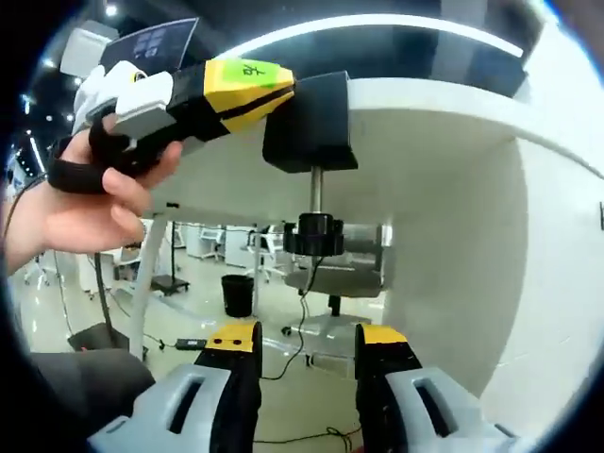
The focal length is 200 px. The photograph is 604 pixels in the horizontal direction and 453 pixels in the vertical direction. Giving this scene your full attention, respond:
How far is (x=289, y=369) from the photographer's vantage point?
757mm

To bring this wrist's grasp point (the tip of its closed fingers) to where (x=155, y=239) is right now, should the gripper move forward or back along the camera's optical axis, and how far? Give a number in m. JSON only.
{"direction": "forward", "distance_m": 0.394}

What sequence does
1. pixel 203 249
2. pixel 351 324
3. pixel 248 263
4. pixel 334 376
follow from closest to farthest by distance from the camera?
pixel 334 376 < pixel 351 324 < pixel 248 263 < pixel 203 249

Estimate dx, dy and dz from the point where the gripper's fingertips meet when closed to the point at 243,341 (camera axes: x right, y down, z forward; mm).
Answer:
(-43, -3, -50)

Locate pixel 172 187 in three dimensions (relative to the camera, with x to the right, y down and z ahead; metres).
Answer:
(-0.240, -0.070, 0.278)

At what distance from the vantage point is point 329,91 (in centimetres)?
9.3

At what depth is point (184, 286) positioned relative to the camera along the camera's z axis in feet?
5.123

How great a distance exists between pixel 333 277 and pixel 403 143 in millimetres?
963

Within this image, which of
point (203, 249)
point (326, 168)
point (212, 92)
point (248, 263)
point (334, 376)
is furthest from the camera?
point (203, 249)

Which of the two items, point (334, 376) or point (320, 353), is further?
point (320, 353)

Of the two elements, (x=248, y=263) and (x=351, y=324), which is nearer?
(x=351, y=324)

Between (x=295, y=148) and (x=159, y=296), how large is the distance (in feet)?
6.194

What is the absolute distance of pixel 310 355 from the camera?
88.0 centimetres

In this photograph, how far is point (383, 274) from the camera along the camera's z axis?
41.78 inches

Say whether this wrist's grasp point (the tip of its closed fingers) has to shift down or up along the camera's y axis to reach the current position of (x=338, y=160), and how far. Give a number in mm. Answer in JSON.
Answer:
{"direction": "up", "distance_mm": 94}

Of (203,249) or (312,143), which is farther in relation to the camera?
(203,249)

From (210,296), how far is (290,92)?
1.881 meters

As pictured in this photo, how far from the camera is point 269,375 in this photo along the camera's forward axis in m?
0.698

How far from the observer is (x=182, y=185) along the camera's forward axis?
26.7 cm

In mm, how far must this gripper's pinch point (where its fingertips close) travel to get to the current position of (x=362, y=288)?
823

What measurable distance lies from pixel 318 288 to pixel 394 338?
2.868 feet

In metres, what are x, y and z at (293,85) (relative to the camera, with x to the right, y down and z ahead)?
(-0.010, -0.083, 0.094)

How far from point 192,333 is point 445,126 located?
1350mm

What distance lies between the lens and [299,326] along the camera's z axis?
1.212 meters

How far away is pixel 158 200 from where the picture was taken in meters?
0.385

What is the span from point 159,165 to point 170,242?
2.177 meters

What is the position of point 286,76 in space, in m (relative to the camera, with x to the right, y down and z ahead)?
(-0.014, -0.083, 0.085)
